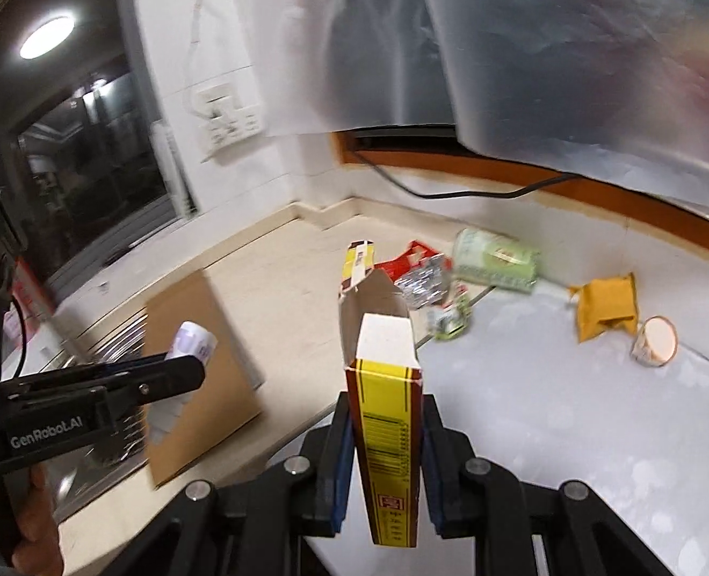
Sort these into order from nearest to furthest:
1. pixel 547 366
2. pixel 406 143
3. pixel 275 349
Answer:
pixel 547 366 < pixel 275 349 < pixel 406 143

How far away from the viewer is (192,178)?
2.103ft

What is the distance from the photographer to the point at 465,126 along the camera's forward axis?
26.0cm

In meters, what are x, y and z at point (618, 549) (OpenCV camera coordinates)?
(0.053, 0.053, 0.033)

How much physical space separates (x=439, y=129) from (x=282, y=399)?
1.275ft

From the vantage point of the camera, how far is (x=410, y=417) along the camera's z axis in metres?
0.083

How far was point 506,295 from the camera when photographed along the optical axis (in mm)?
372

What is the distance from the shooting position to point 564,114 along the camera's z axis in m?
0.184

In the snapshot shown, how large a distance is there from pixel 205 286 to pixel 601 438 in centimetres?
66.0

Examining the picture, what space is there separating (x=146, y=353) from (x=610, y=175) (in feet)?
2.128

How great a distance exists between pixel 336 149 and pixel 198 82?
1.175ft

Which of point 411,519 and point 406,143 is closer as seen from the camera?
point 411,519

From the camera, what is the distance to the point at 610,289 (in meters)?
0.260

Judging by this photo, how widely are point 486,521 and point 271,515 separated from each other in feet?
0.144

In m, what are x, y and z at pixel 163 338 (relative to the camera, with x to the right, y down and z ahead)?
(-0.336, 0.080, 0.500)

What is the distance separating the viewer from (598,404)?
219mm

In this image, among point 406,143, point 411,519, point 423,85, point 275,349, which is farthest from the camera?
point 406,143

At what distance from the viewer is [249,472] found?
272 mm

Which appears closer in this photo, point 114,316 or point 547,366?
point 547,366

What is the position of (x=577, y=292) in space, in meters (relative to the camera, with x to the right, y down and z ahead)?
(0.235, 0.001, 0.292)

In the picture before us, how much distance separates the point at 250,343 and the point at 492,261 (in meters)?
0.327

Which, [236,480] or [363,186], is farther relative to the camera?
[363,186]

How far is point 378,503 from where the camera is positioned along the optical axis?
3.91 inches
